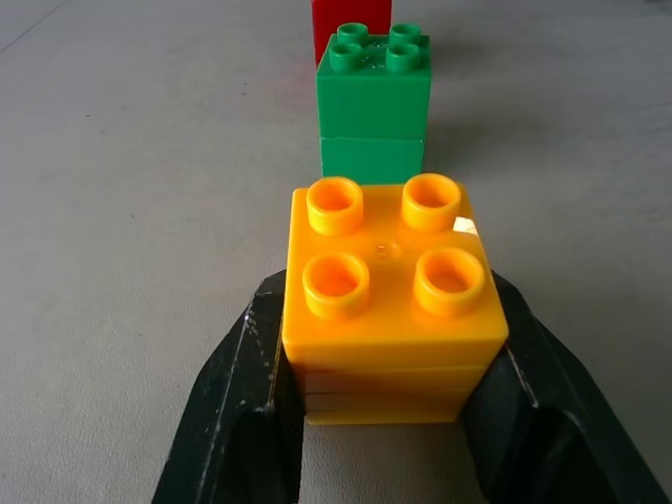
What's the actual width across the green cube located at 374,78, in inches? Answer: 1.3 inches
